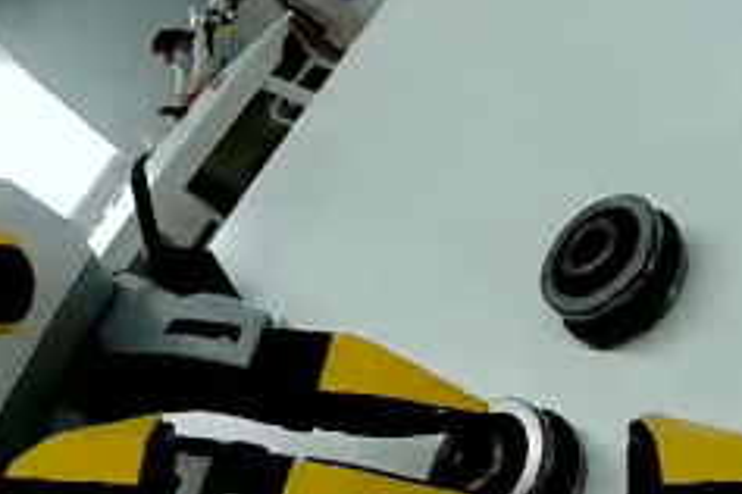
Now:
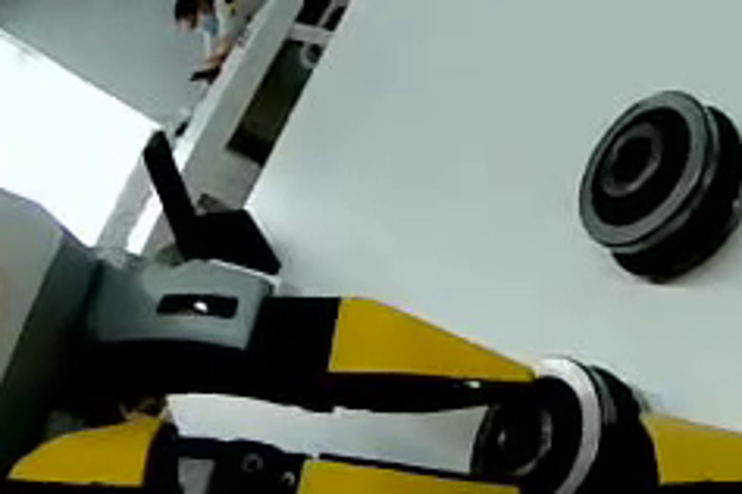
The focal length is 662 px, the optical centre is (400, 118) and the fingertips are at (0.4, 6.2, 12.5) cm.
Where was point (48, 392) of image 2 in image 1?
[56, 389]
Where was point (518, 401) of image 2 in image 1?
[473, 431]
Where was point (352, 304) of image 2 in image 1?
[343, 339]
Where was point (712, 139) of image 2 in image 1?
[657, 236]
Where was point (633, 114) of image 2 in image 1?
[595, 209]
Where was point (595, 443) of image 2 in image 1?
[535, 469]
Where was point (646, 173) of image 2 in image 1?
[600, 258]
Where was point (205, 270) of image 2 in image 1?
[212, 301]
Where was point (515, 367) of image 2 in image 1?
[474, 402]
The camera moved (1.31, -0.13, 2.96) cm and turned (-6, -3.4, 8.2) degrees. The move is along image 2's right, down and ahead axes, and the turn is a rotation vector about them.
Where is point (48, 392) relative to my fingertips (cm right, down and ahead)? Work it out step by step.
Match in image 1: (56, 389)
Lens distortion: too large to triangulate
Estimated depth ~ 13.7 cm
Right of the camera ~ -8.7 cm
Down from the camera ~ 6.8 cm
Offset = (right, down, depth) - fingertips = (-8.7, 6.8, 13.7) - (0.4, 6.2, 12.5) = (-9.1, 0.6, 1.2) cm
Would the fingertips close on that exact spot? no
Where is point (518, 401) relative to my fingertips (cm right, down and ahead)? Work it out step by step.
Match in image 1: (473, 431)
Lens distortion: too large to triangulate
Estimated depth ~ 13.5 cm
Right of the camera ~ 2.6 cm
Down from the camera ~ 6.3 cm
Offset = (right, down, depth) - fingertips = (2.6, 6.3, 13.5) - (0.4, 6.2, 12.5) = (2.2, 0.1, 1.0) cm
Would the fingertips close on that exact spot? maybe
